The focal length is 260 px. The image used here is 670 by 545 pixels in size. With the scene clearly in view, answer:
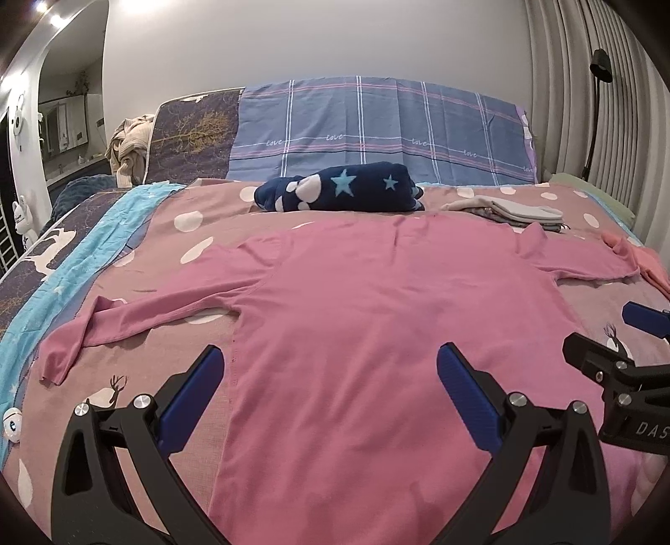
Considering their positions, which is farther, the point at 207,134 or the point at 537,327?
the point at 207,134

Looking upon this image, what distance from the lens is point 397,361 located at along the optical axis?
190 millimetres

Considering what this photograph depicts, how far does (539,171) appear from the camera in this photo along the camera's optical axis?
3.301 ft

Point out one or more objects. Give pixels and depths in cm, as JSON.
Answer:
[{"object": "bed", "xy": [138, 267], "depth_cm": 37.5}, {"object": "pink long-sleeved shirt", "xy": [377, 319], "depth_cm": 23.1}]

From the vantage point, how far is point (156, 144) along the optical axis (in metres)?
0.899

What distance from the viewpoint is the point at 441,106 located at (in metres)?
0.926

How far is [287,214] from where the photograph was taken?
0.473 m

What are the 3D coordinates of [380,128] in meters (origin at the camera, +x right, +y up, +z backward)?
(0.197, 0.594, -0.931)

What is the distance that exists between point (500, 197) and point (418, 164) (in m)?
0.352

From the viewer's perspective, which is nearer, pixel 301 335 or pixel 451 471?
pixel 451 471

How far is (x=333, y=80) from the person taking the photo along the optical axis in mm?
927

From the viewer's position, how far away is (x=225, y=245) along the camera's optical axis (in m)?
0.385

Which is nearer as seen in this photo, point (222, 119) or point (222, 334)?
point (222, 334)

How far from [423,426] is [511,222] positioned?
0.447 metres

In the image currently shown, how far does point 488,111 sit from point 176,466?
151.9cm

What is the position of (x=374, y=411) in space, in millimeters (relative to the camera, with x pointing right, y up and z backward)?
(29, -95, -157)

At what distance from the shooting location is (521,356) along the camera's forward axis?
0.174 meters

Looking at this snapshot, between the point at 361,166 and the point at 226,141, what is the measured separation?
0.793 meters
